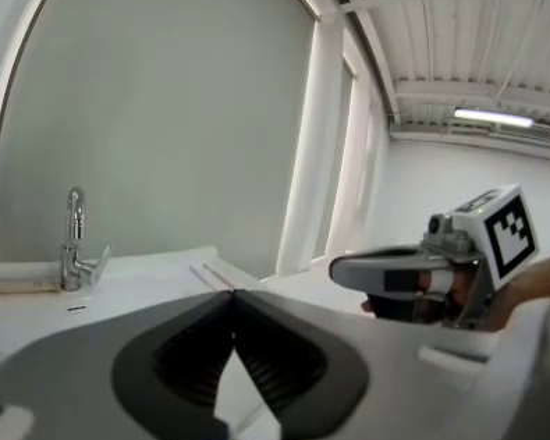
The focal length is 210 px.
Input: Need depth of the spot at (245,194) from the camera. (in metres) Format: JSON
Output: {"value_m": 1.083}
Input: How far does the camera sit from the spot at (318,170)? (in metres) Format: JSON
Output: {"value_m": 1.431}
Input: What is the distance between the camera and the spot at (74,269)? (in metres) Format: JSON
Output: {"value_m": 0.325}
